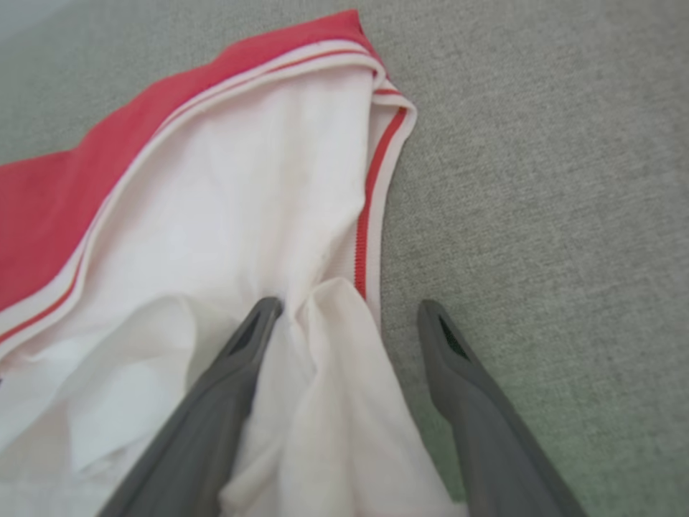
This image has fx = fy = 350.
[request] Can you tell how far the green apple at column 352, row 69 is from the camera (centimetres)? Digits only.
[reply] Not found
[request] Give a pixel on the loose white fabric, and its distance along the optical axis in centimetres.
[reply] column 239, row 216, 10.6 centimeters
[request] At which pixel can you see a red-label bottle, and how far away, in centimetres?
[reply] No red-label bottle visible
